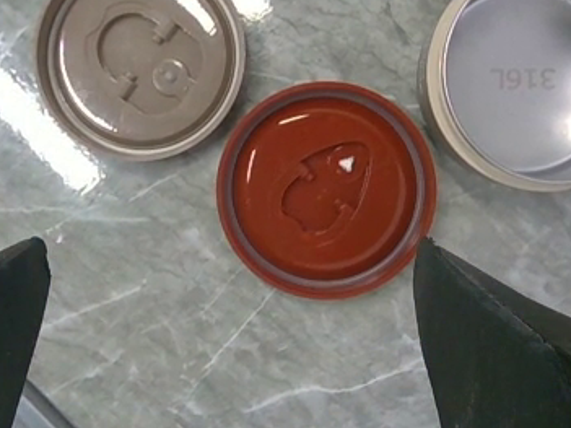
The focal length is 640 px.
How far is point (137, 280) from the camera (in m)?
0.37
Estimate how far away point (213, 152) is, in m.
0.36
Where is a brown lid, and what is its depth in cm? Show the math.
Location: (142, 34)
Endpoints: (38, 52), (244, 52)
Span in pixels = 244 - 38 = 206 px
Physical span ≈ 11.5 cm
Depth = focal length · physical span / span in pixels = 640 · 11.5 / 206 = 35.7 cm
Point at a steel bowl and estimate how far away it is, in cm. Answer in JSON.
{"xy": [550, 67], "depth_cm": 34.4}
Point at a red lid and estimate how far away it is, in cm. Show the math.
Location: (326, 184)
Endpoints: (217, 190), (435, 190)
Span in pixels = 435 - 217 = 218 px
Physical span ≈ 11.8 cm
Depth = focal length · physical span / span in pixels = 640 · 11.8 / 218 = 34.6 cm
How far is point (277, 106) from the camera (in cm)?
34.8
